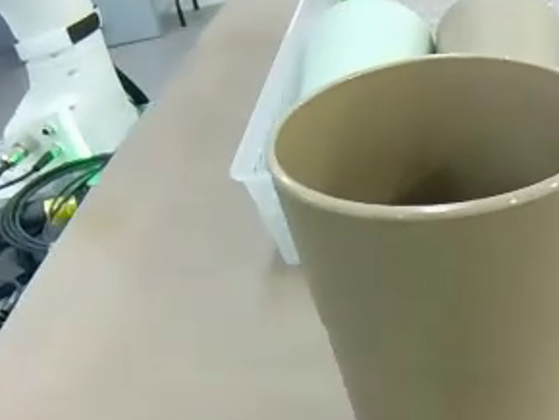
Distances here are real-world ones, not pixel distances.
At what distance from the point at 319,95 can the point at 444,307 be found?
7.4 centimetres

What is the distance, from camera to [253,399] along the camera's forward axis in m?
0.318

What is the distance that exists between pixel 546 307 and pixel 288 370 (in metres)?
0.194

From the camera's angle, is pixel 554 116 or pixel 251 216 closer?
pixel 554 116

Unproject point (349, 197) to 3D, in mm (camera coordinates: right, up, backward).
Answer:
(21, 4, -210)

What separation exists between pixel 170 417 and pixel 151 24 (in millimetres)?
3842

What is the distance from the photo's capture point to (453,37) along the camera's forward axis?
0.413 meters

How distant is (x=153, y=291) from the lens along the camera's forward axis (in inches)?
16.11

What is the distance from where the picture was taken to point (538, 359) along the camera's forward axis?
0.163 meters

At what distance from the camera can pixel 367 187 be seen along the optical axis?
0.703 feet

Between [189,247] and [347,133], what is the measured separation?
0.253 meters

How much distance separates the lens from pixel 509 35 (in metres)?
0.390

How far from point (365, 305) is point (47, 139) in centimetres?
80.2

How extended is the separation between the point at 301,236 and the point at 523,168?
0.081 metres

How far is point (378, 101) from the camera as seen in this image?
0.206m

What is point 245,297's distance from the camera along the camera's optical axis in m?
0.384

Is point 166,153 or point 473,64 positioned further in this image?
point 166,153

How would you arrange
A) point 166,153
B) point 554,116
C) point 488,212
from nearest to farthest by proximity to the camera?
point 488,212, point 554,116, point 166,153

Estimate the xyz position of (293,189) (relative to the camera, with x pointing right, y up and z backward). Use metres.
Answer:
(0.003, 0.004, -0.152)

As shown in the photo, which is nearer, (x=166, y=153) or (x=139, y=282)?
(x=139, y=282)

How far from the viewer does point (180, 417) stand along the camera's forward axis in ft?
1.044

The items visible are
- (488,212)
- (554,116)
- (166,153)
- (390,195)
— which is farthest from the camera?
(166,153)

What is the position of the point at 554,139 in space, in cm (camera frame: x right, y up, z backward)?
(7.7, 2.1, -18.6)
